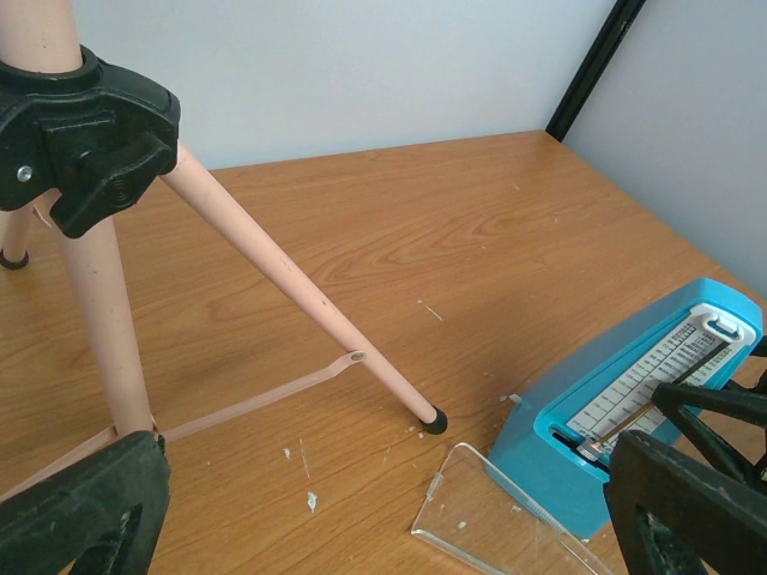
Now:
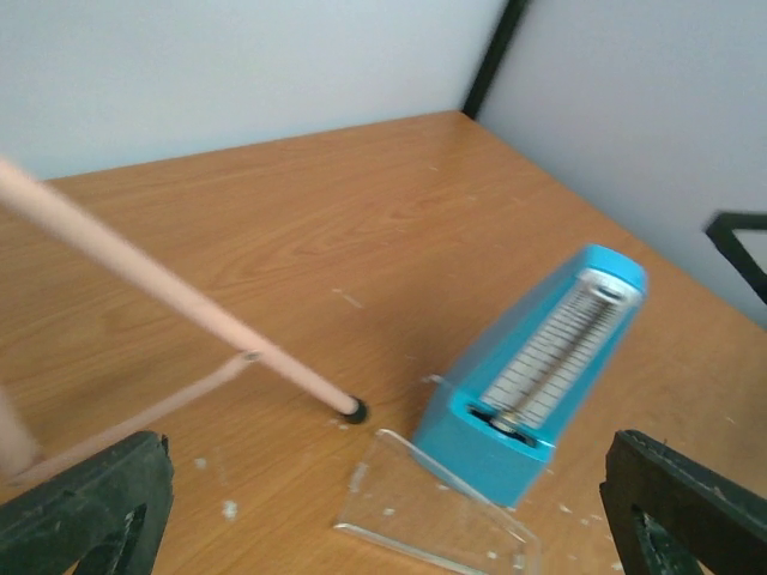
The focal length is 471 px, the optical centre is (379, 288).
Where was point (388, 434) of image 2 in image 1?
[466, 448]
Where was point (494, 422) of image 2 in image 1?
[579, 448]
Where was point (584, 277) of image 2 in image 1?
[697, 311]
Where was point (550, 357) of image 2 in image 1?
[647, 389]
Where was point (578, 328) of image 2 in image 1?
[681, 362]
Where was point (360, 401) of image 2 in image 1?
[439, 412]
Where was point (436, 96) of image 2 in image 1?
[524, 115]
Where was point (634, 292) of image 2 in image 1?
[749, 331]
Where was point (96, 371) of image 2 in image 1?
[198, 356]
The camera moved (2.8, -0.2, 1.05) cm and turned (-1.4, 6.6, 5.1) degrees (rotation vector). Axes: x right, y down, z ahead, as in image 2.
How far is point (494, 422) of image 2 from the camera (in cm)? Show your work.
Same point in image 1: (579, 448)
Lens distortion: small
Corrected for the turn = (579, 448) rotated by (1.4, -6.6, -5.1) degrees = (529, 414)
Disparity in x = 529 - 494 = 35 px
Pixels from centre = 529 - 379 = 150 px
Depth = (focal length * move right - pixels from centre * move ahead) / disparity = (471 * 2.8 - 150 * 1.05) / 35 = (1318.8 - 157.5) / 35 = 1161.3 / 35 = 33.2 cm
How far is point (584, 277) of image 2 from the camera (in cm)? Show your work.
Same point in image 1: (697, 311)
Lens distortion: small
Corrected for the turn = (697, 311) rotated by (1.4, -6.6, -5.1) degrees = (624, 274)
Disparity in x = 624 - 584 = 40 px
Pixels from centre = 624 - 379 = 245 px
Depth = (focal length * move right - pixels from centre * move ahead) / disparity = (471 * 2.8 - 245 * 1.05) / 40 = (1318.8 - 257.25) / 40 = 1061.55 / 40 = 26.5 cm
